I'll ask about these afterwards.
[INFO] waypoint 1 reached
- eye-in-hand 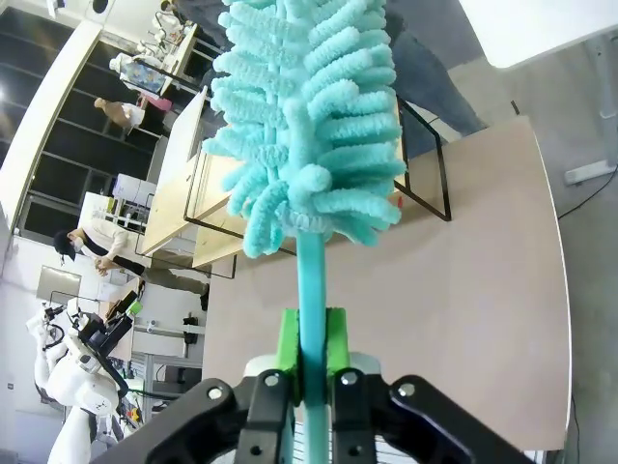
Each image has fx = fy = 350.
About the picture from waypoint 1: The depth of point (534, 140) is 531 millimetres.
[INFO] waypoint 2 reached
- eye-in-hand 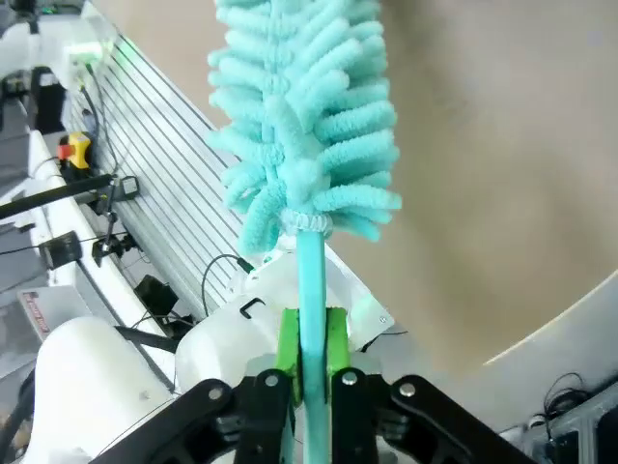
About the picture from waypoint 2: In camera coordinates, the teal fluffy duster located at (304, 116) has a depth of 106 millimetres.
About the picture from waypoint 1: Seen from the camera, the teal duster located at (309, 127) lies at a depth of 105 millimetres.
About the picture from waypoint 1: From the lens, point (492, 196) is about 579 millimetres away.
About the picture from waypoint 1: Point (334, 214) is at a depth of 115 millimetres.
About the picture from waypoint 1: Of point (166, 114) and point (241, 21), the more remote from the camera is point (166, 114).
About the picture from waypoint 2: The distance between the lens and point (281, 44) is 108 millimetres.
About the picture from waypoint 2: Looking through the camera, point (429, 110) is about 252 millimetres away.
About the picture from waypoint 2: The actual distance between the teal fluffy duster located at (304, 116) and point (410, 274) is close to 234 millimetres.
